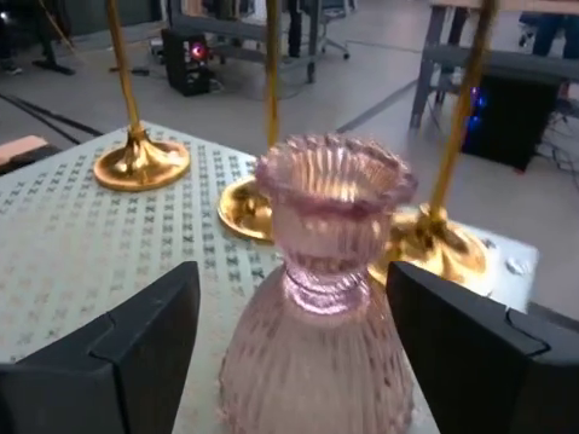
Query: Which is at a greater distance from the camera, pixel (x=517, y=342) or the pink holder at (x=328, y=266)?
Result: pink holder at (x=328, y=266)
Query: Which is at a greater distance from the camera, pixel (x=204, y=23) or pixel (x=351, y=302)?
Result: pixel (x=204, y=23)
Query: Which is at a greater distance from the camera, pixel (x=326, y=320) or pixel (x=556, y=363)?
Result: pixel (x=326, y=320)
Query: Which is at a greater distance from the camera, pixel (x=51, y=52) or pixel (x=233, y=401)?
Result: pixel (x=51, y=52)
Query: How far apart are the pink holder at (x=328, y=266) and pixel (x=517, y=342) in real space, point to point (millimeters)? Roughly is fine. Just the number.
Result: 43
